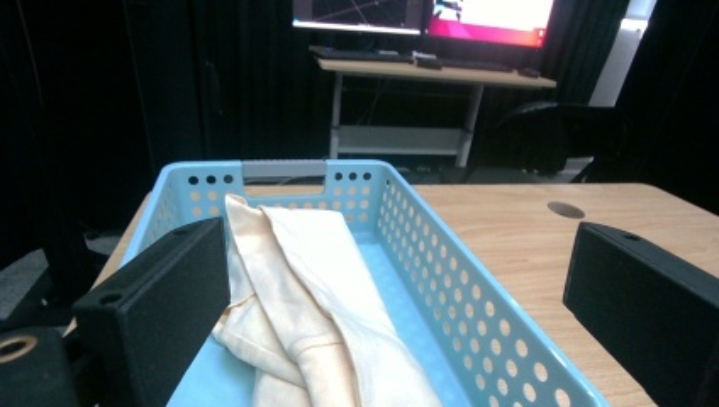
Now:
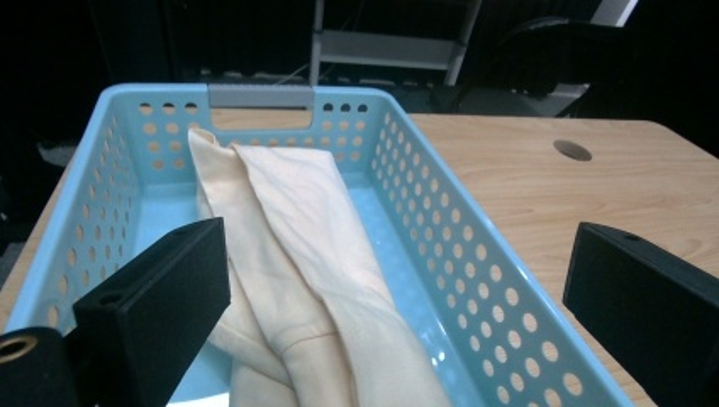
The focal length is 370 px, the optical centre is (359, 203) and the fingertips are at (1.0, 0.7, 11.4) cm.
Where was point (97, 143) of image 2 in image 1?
[156, 208]
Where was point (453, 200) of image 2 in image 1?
[450, 251]
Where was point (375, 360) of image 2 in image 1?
[375, 364]
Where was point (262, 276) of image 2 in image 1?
[282, 303]
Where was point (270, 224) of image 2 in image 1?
[289, 263]
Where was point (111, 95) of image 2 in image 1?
[169, 170]
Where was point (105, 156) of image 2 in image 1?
[159, 221]
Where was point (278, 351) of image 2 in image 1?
[294, 357]
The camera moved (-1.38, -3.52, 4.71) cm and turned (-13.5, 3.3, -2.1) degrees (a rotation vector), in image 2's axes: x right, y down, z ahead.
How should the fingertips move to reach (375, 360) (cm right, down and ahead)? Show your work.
Match in image 1: (375, 364)
Lens distortion: small
Without the rotation = (375, 364) rotated by (13.5, -3.3, 2.1) degrees = (349, 268)
Parallax in y = 268 - 360 = -92 px
Pixels from centre = 268 - 203 = 65 px
Depth = (focal length * move down - pixels from centre * move ahead) / parallax = (370 * (-3.52) - 65 * 4.71) / (-92) = (-1302.4 - 306.15) / (-92) = -1608.55 / (-92) = 17.5 cm
Right of the camera = (x - centre x) * depth / focal length = (375 - 359) * 17.5 / 370 = 0.8 cm
Down from the camera = (y - centre y) * depth / focal length = (360 - 203) * 17.5 / 370 = 7.4 cm
From the fingertips = (right, down, depth) - fingertips = (0.8, 7.4, 17.5) - (1.0, 0.7, 11.4) = (-0.2, 6.7, 6.1) cm
Between the fingers? no
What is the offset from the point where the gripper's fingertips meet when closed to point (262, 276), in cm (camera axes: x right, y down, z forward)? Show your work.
Match in image 1: (282, 303)
Lens distortion: small
Without the rotation = (282, 303) rotated by (13.5, -3.3, 2.1) degrees = (260, 211)
Parallax in y = 211 - 276 = -65 px
Pixels from centre = 211 - 203 = 8 px
Depth = (focal length * move down - pixels from centre * move ahead) / parallax = (370 * (-3.52) - 8 * 4.71) / (-65) = (-1302.4 - 37.68) / (-65) = -1340.08 / (-65) = 20.6 cm
Right of the camera = (x - centre x) * depth / focal length = (262 - 359) * 20.6 / 370 = -5.4 cm
Down from the camera = (y - centre y) * depth / focal length = (276 - 203) * 20.6 / 370 = 4.1 cm
From the fingertips = (right, down, depth) - fingertips = (-5.4, 4.1, 20.6) - (1.0, 0.7, 11.4) = (-6.4, 3.4, 9.2) cm
Between the fingers? no
